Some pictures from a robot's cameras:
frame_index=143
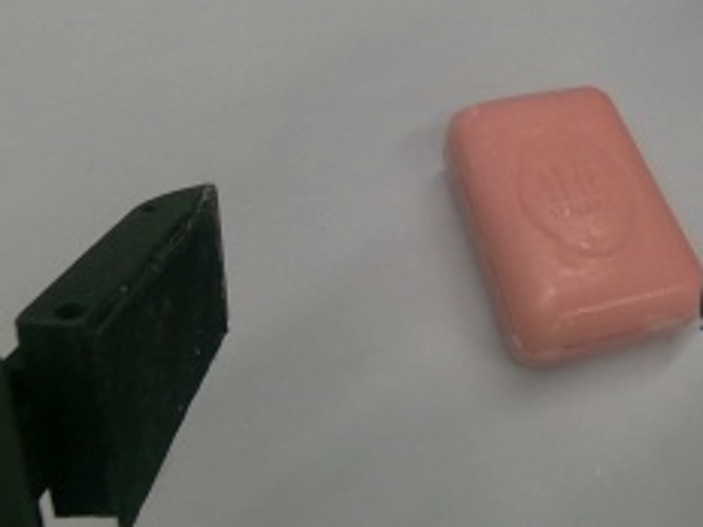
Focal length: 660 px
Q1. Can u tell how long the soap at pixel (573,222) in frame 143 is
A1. ~7.7cm

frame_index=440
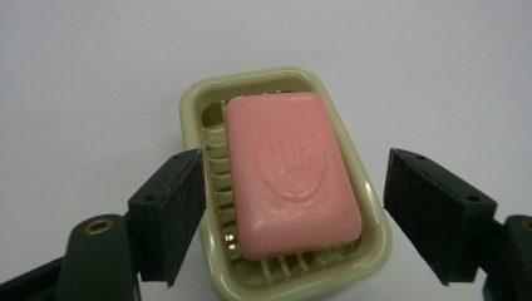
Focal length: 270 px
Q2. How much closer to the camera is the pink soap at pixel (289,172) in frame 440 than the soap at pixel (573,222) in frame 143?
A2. 5.7cm

